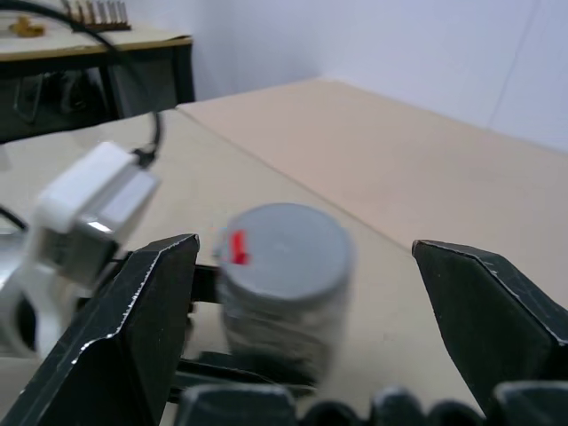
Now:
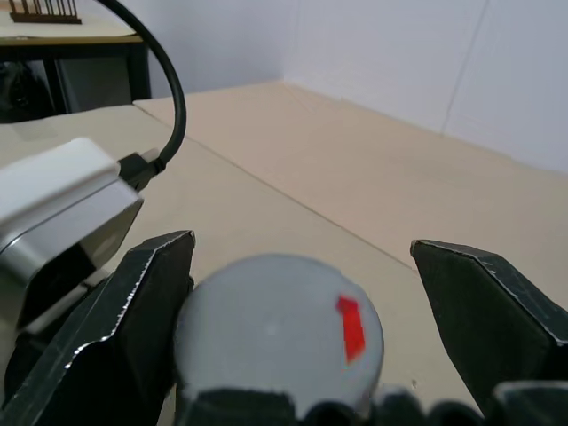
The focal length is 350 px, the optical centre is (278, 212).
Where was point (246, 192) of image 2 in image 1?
[279, 194]
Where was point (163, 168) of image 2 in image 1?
moved
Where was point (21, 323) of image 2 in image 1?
moved
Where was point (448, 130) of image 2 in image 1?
[495, 126]
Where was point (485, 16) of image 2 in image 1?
out of view
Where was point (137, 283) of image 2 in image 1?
on the gripper
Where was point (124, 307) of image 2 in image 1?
on the gripper
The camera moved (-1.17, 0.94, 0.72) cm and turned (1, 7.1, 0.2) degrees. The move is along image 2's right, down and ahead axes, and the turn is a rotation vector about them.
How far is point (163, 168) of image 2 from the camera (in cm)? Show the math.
Match in image 1: it moved, so can't triangulate
Estimated depth ≈ 16.9 cm
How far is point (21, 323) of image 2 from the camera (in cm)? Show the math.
Match in image 1: it moved, so can't triangulate
Estimated depth ≈ 10.6 cm
